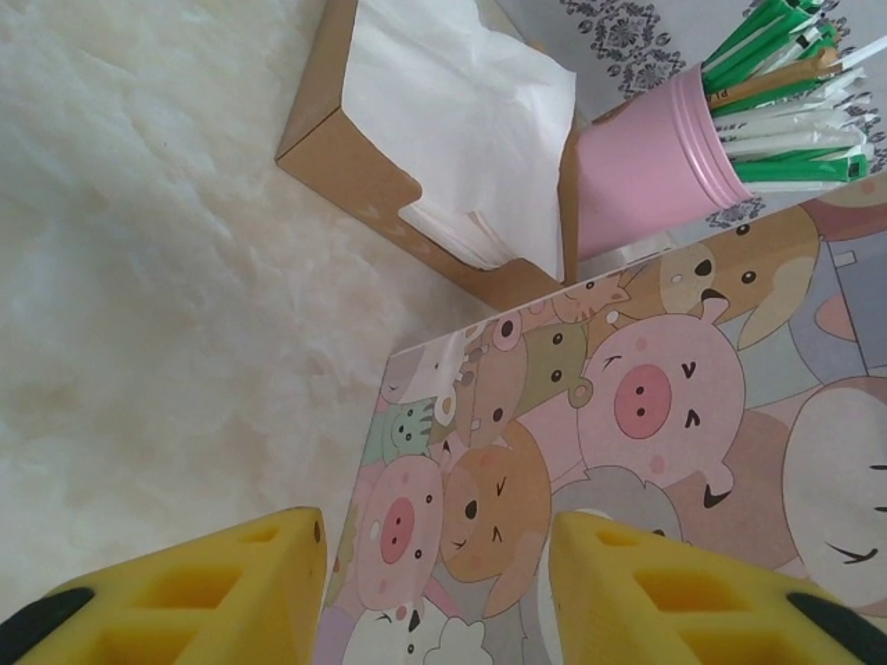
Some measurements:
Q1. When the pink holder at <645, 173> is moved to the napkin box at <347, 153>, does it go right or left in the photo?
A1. left

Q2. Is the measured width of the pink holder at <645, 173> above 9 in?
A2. no

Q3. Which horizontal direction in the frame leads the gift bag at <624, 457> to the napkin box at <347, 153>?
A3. left

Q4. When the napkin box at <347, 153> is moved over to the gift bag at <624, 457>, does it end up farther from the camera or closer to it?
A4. closer

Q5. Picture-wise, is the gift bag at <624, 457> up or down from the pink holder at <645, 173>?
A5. down

